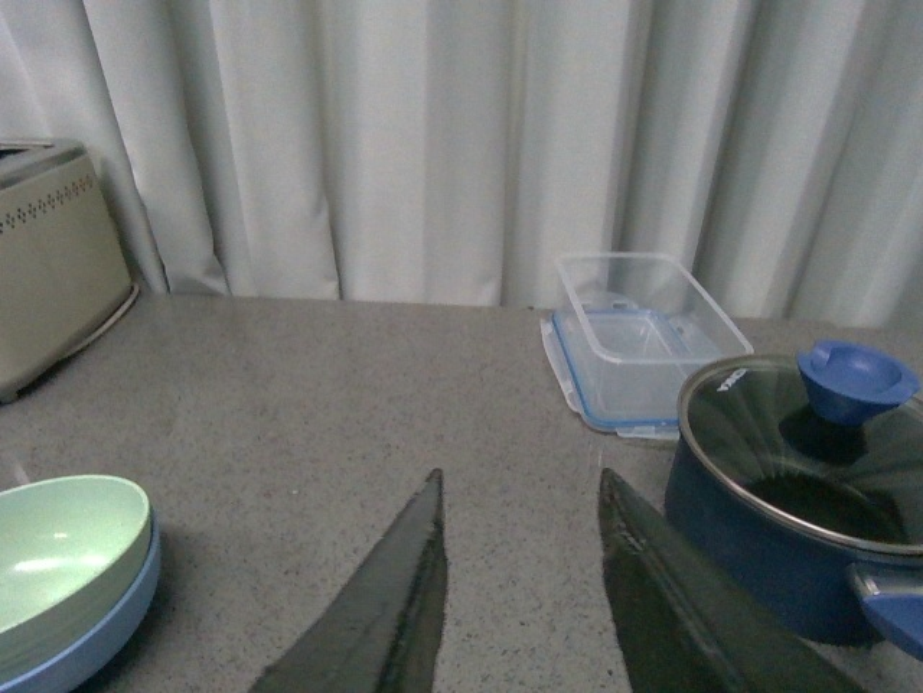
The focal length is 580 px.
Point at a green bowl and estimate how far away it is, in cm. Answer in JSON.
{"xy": [75, 533], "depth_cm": 35.7}
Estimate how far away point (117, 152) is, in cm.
61.1
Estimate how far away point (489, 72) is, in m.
0.555
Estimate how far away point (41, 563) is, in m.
0.351
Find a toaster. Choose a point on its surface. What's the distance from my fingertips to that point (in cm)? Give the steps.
Where the fingertips would meet: pixel (507, 482), depth ~ 10.0 cm
Toaster: pixel (65, 280), depth ~ 57.3 cm
Forward = object depth - fingertip depth = 57.3 - 10.0 = 47.3 cm
Right of the fingertips ~ -40.7 cm
Down from the fingertips ~ -9.6 cm
Straight-line distance = sqrt(forward**2 + right**2 + down**2) = sqrt(47.3**2 + (-40.7)**2 + (-9.6)**2) = 63.1 cm
